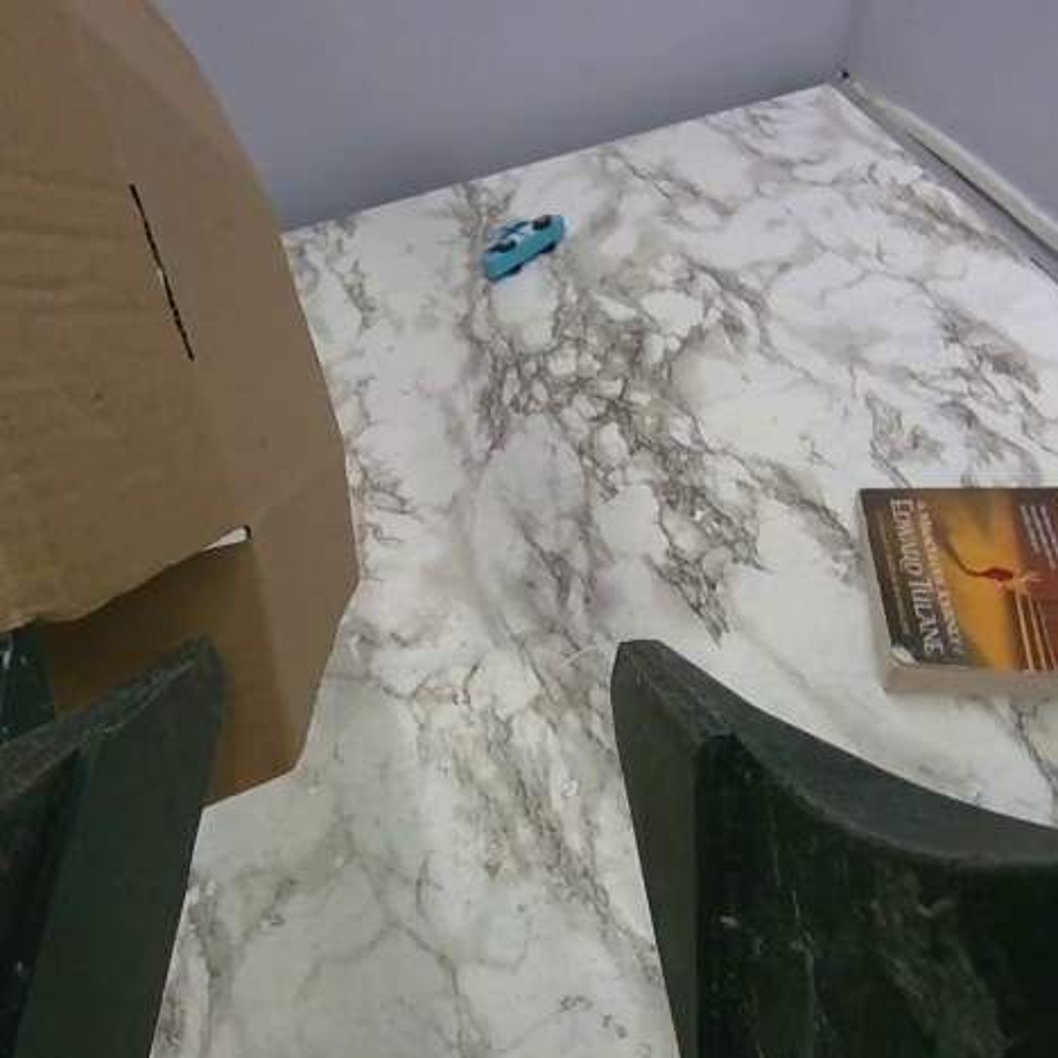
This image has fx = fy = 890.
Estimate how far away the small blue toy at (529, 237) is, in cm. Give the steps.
Actual size: about 7.8 cm
Edge pixels: (485, 265), (562, 217)
Size in pixels = sqrt((562 - 485)^2 + (265 - 217)^2) = 91 px
Depth = focal length * actual size / size in pixels = 890 * 7.8 / 91 = 76.3 cm
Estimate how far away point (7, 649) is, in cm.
58.0
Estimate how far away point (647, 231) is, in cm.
73.8
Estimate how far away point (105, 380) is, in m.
0.134
